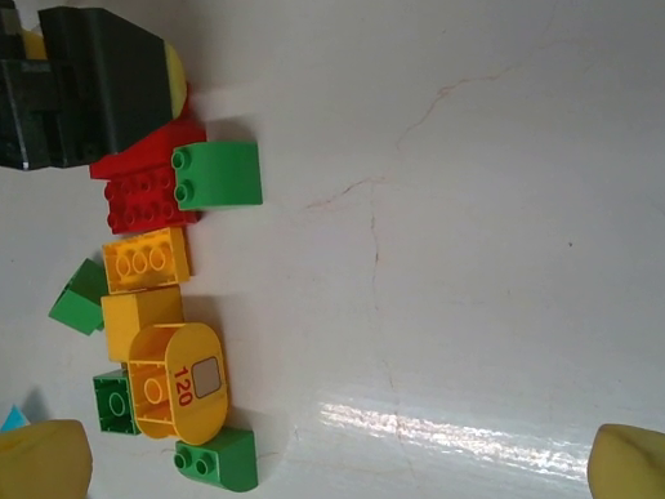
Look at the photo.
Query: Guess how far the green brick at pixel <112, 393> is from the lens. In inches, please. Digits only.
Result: 10.9
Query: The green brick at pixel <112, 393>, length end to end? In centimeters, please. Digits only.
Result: 3.3
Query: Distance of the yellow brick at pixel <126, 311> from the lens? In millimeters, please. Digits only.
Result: 279
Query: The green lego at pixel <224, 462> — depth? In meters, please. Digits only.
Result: 0.258
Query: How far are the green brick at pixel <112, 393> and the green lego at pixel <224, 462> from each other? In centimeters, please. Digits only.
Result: 7.4
